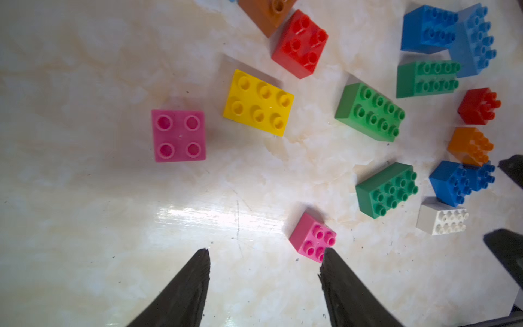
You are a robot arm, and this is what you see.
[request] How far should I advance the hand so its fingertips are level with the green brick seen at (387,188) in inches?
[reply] 3.5 inches
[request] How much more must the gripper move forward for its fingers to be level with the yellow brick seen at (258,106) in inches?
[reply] 2.7 inches
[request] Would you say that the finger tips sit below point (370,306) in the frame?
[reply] no
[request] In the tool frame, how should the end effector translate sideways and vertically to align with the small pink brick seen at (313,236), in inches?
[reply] right by 1.8 inches, down by 1.8 inches
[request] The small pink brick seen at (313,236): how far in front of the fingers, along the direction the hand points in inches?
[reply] 2.2 inches
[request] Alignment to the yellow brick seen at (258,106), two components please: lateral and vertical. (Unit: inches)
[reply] left by 0.1 inches, up by 2.4 inches
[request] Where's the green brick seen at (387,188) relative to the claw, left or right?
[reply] right
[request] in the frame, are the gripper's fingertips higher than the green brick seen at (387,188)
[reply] no
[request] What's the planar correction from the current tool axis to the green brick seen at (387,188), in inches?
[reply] right by 4.9 inches, down by 0.9 inches
